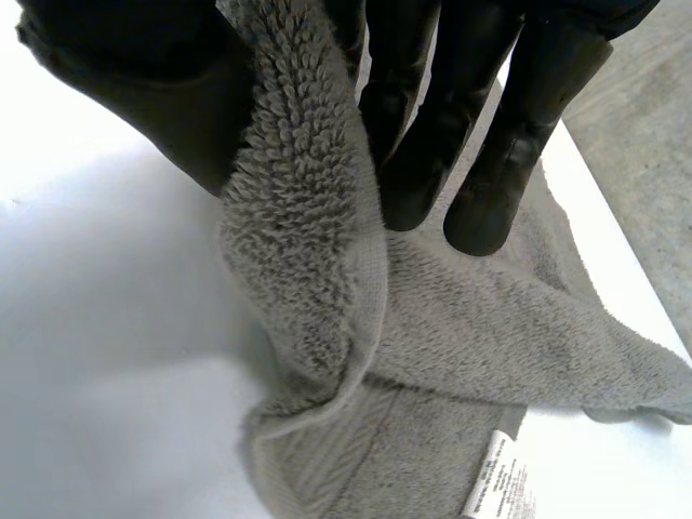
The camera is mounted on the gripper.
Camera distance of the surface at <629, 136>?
approx. 52.8 cm
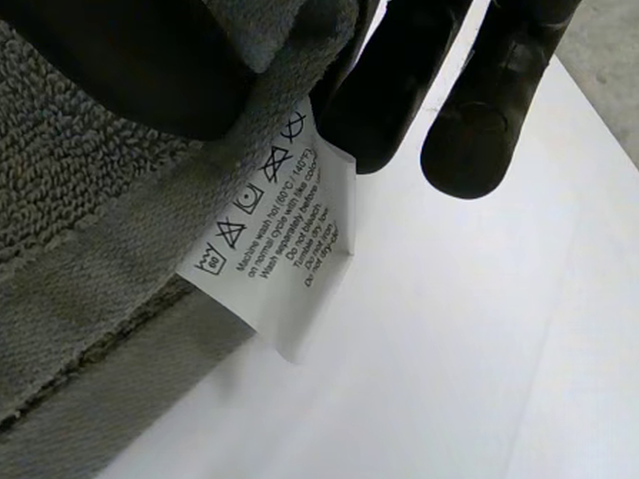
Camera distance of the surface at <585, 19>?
approx. 48.8 cm
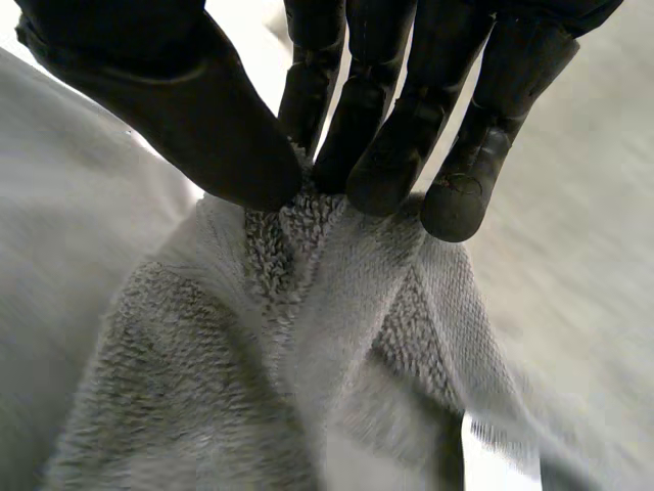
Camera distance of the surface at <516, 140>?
approx. 60.1 cm
